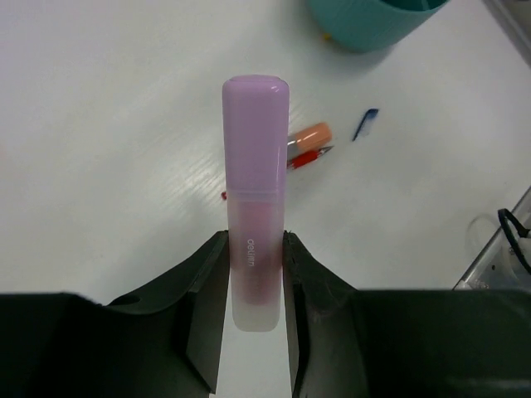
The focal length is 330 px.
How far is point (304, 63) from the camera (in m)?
0.373
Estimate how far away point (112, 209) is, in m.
0.308
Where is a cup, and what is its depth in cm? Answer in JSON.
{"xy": [363, 25], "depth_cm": 32.9}
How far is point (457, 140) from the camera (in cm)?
42.3
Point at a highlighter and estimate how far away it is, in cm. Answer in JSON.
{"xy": [255, 99], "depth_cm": 11.1}
